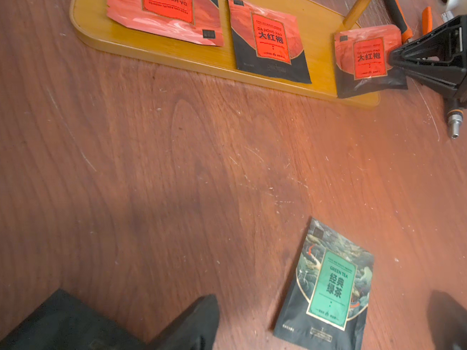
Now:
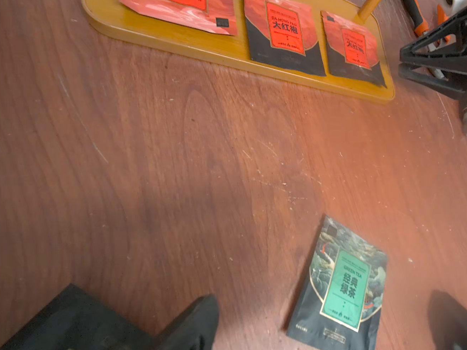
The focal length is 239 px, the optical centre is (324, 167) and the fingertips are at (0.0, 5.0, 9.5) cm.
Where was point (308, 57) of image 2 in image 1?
[294, 66]
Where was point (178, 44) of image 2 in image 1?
[165, 55]
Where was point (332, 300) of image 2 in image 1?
[319, 300]
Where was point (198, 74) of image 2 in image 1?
[185, 84]
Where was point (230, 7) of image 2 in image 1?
[217, 19]
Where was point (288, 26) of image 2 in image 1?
[274, 36]
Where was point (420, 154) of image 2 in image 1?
[406, 157]
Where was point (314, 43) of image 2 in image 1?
[299, 52]
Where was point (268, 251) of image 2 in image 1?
[255, 254]
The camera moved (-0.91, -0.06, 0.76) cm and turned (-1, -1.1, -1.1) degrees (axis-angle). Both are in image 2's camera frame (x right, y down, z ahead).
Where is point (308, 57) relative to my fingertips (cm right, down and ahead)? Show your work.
In image 1: (294, 66)
Lens distortion: small
Without the rotation = (294, 66) rotated by (1, 1.1, 1.1) degrees = (300, 61)
Parallax in x = 300 - 308 = -8 px, too small to triangulate
Depth by eye ≈ 24.6 cm
Right of the camera ≈ -1.7 cm
Down from the camera ≈ -10.6 cm
Offset = (right, down, depth) - fingertips = (-1.7, -10.6, 24.6) - (0.0, 5.0, 9.5) = (-1.7, -15.6, 15.1) cm
Would closing now pinch that exact spot? no
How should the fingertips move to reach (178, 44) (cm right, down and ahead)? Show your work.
In image 1: (165, 55)
Lens distortion: small
Without the rotation = (165, 55) rotated by (1, 1.1, 1.1) degrees = (172, 48)
Parallax in x = 172 - 178 = -6 px, too small to triangulate
Depth by eye ≈ 18.4 cm
Right of the camera ≈ -11.3 cm
Down from the camera ≈ -8.9 cm
Offset = (right, down, depth) - fingertips = (-11.3, -8.9, 18.4) - (0.0, 5.0, 9.5) = (-11.3, -13.9, 8.9) cm
Would closing now pinch that exact spot? no
